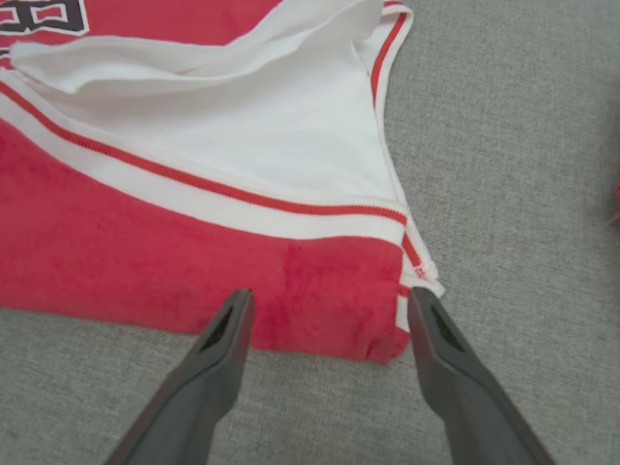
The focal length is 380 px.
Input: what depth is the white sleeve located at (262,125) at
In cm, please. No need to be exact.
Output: 15 centimeters.
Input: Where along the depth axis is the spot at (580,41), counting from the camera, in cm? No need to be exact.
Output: 20 centimeters.
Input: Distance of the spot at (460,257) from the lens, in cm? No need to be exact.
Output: 14 centimeters.
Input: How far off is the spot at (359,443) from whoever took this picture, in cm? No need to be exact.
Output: 11 centimeters.
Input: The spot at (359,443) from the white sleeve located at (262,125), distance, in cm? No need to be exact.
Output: 12 centimeters.
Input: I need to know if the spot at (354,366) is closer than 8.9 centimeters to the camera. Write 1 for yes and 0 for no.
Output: 0
